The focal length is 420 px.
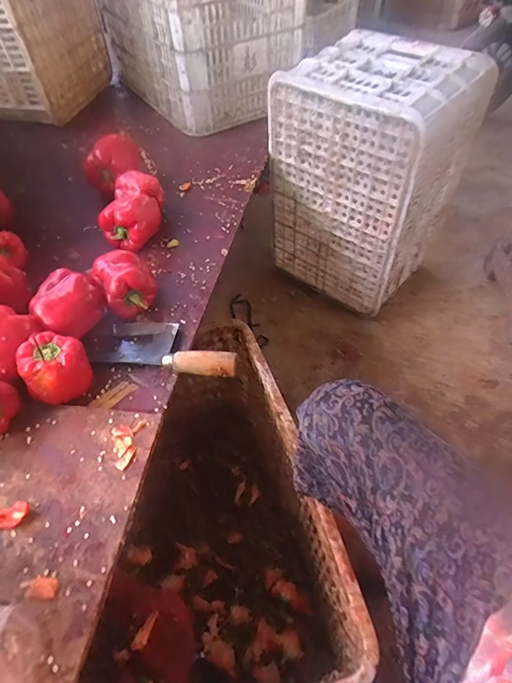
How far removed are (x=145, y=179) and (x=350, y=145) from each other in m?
0.39

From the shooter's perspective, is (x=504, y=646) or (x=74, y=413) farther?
(x=74, y=413)

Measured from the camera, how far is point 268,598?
68.7 centimetres

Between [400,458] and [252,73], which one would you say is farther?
[252,73]

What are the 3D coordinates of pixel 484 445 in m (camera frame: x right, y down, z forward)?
(0.457, 0.209, 0.832)

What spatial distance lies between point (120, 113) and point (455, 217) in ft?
3.36

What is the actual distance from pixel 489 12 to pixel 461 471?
1.44 m

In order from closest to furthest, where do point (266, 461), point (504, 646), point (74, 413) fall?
1. point (504, 646)
2. point (74, 413)
3. point (266, 461)

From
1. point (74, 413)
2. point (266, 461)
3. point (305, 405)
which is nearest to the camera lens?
point (305, 405)

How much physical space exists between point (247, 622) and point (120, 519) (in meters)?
0.37

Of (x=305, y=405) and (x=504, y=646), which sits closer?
(x=504, y=646)

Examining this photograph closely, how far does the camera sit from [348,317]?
108.0 cm

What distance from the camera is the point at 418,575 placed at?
37.5 centimetres

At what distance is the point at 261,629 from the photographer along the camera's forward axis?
0.65m

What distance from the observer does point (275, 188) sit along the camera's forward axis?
3.307 feet

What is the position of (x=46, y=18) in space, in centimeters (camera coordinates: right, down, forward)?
(-47.4, -72.9, 93.9)

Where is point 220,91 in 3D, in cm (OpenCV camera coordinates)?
(-8.1, -56.4, 93.8)

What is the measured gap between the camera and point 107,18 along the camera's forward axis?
108.9cm

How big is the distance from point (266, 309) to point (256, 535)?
22.24 inches

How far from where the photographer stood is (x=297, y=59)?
3.225 feet

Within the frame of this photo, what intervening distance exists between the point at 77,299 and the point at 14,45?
73.0 cm

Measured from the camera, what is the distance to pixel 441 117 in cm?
72.9

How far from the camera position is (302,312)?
1.08m
